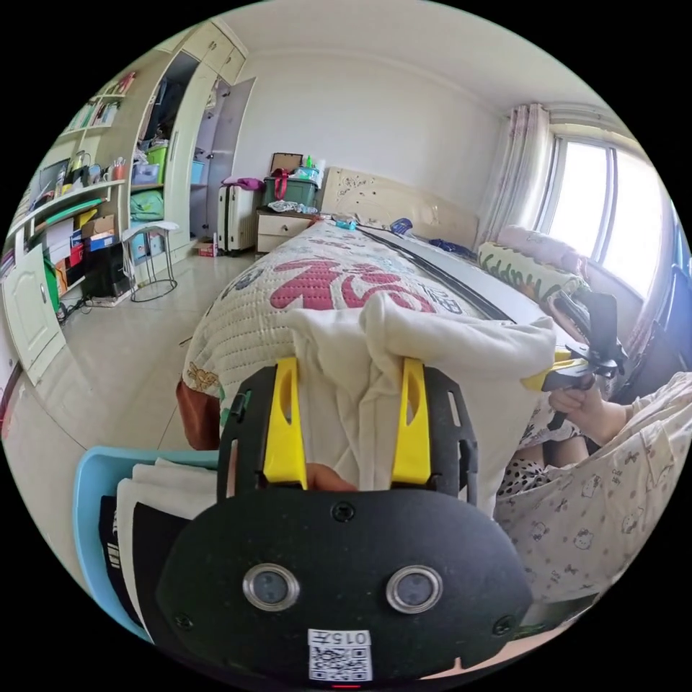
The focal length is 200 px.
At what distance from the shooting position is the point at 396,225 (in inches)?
119.14

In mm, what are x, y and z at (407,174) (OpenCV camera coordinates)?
(1050, -3131, 2629)

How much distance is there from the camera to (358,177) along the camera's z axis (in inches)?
104.33

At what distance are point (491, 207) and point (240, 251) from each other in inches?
172.87

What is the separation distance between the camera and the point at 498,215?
236.4 cm

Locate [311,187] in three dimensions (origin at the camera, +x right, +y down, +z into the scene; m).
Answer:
(-0.552, -2.511, 2.433)

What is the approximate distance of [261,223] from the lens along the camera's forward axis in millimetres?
2404

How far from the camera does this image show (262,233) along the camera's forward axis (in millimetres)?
2491

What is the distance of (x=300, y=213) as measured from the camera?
2.477 m

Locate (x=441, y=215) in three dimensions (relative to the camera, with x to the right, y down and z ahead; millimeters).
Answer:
(1741, -2545, 3022)

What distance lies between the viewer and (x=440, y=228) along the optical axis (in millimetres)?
3136

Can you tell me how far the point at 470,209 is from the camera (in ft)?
9.609

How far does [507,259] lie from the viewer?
1.725 meters
